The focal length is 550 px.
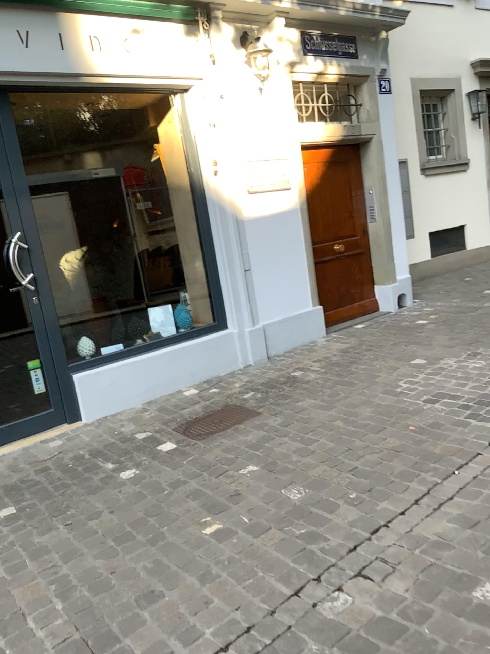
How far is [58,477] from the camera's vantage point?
10.00 ft

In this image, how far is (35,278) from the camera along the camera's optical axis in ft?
12.4

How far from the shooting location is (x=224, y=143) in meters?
4.51

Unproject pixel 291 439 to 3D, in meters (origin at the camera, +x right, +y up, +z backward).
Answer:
(0.27, -0.68, -3.10)

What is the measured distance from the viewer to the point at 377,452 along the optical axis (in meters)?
2.77

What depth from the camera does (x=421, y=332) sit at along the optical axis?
469cm

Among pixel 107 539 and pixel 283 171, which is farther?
pixel 283 171

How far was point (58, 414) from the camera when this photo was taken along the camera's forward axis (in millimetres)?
4020

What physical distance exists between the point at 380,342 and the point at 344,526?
8.55 ft

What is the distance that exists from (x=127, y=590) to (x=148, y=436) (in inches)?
57.6

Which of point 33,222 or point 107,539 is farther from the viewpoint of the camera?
point 33,222

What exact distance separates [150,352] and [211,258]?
3.32ft

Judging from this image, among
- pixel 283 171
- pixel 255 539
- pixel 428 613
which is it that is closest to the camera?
pixel 428 613

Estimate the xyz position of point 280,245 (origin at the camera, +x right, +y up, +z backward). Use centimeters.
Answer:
(33, 68, -494)

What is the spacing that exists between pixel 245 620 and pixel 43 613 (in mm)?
753

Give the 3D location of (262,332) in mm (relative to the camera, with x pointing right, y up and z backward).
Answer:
(168, -108, -4793)

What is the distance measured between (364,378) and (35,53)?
122 inches

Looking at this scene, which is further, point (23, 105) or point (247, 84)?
point (247, 84)

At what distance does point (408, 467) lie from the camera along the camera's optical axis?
8.43 feet

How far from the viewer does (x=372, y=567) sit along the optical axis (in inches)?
76.2

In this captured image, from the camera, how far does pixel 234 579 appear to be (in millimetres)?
1994

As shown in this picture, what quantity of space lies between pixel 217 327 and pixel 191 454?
5.86 ft

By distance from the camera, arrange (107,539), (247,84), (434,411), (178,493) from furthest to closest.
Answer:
(247,84) → (434,411) → (178,493) → (107,539)
